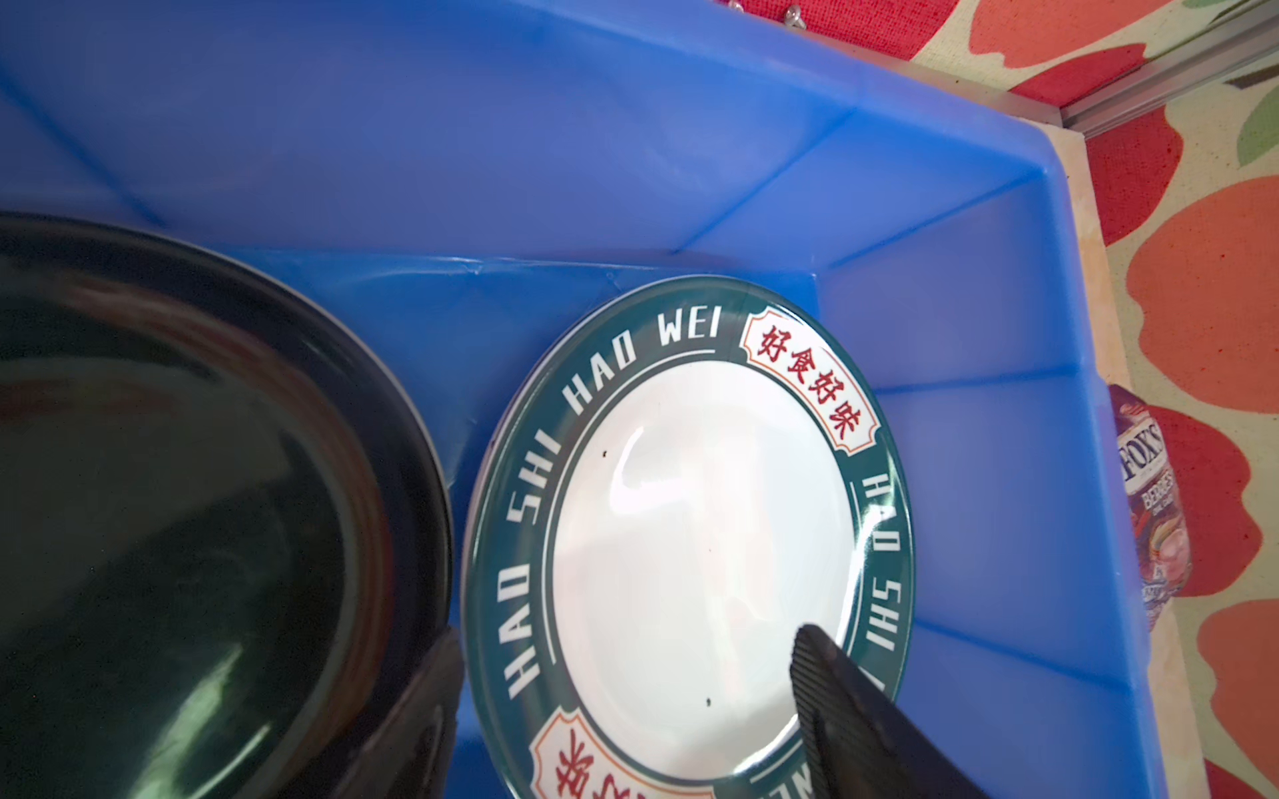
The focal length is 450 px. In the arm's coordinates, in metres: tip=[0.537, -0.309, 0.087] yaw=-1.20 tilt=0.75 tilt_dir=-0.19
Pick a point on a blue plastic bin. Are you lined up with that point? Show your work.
Blue plastic bin: pixel (424, 156)
Spot straight below the gripper: (558, 593)
Gap right in the picture ≈ -0.045 m
Gap up in the picture ≈ 0.098 m
Picture right, in the arm's axes = (cos(yaw), sin(yaw)) = (cos(-1.20), sin(-1.20)) = (0.362, -0.932)
Picture up, in the arm's axes = (-sin(yaw), cos(yaw)) = (0.932, 0.362)
Move = gap right × picture right + gap up × picture up = -0.045 × (0.362, -0.932) + 0.098 × (0.932, 0.362) = (0.075, 0.077) m
Goal = tip + move = (0.537, -0.309) + (0.075, 0.077) = (0.612, -0.232) m
Length of the move = √(0.075² + 0.077²) = 0.107 m
Lined up (within 0.02 m)? 0.107 ≥ 0.02, so no
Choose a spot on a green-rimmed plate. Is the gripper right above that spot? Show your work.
Green-rimmed plate: pixel (690, 509)
Spot straight below the gripper: (558, 593)
Gap right in the picture ≈ 0.051 m
Gap up in the picture ≈ 0.020 m
Picture right, in the arm's axes = (cos(yaw), sin(yaw)) = (cos(-1.20), sin(-1.20)) = (0.362, -0.932)
Picture up, in the arm's axes = (-sin(yaw), cos(yaw)) = (0.932, 0.362)
Move = gap right × picture right + gap up × picture up = 0.051 × (0.362, -0.932) + 0.020 × (0.932, 0.362) = (0.037, -0.040) m
Goal = tip + move = (0.537, -0.309) + (0.037, -0.040) = (0.574, -0.349) m
Length of the move = √(0.037² + (-0.040)²) = 0.054 m
Lined up (within 0.02 m)? 0.054 ≥ 0.02, so no
